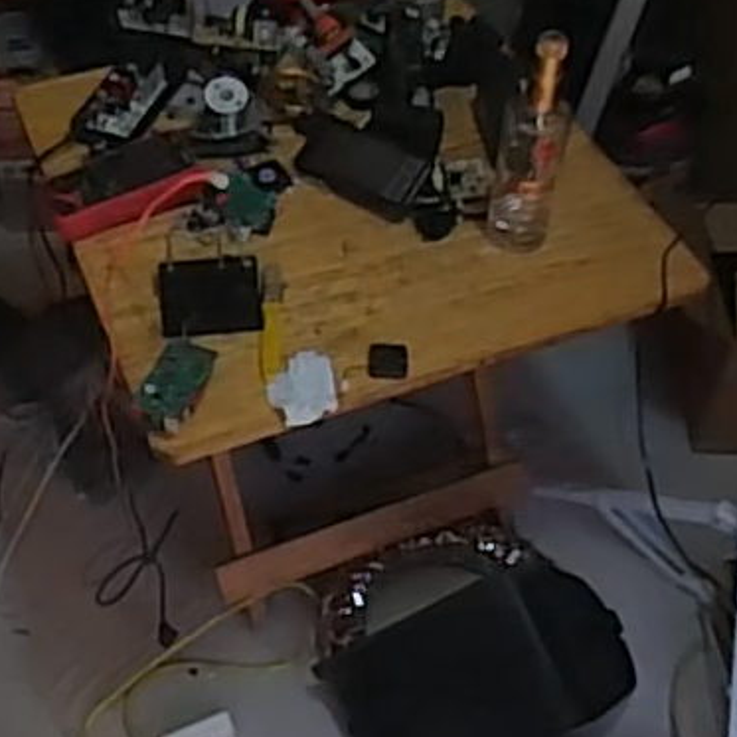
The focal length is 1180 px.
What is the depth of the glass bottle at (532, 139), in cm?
129.6
